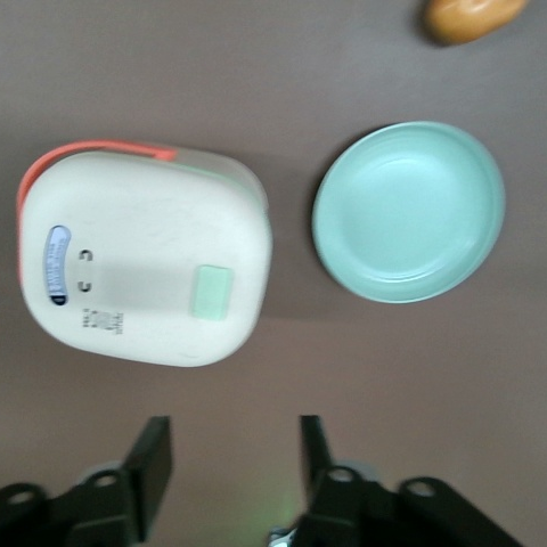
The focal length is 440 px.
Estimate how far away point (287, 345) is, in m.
0.556
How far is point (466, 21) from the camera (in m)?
0.383
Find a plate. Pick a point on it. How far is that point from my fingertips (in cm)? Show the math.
Where the fingertips would meet: at (238, 425), depth ~ 15.5 cm
Plate: at (409, 213), depth ~ 48.8 cm
Ahead = object depth - fingertip depth = 48.8 - 15.5 = 33.3 cm
Right of the fingertips ~ 16.9 cm
Down from the fingertips ~ -12.1 cm
Straight-line distance = sqrt(ahead**2 + right**2 + down**2) = sqrt(33.3**2 + 16.9**2 + (-12.1)**2) = 39.3 cm
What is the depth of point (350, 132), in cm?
46.2
